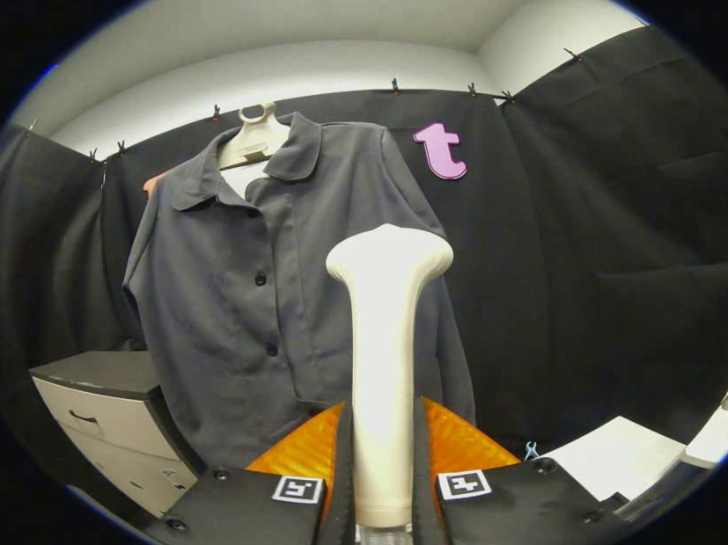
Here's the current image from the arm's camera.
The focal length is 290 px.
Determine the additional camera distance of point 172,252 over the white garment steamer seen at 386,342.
about 8.8 inches
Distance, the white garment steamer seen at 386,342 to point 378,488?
about 3.2 inches
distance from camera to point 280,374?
about 13.3 inches
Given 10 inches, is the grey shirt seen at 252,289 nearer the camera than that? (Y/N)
N
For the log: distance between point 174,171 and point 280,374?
about 17.2 inches
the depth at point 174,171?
about 16.1 inches
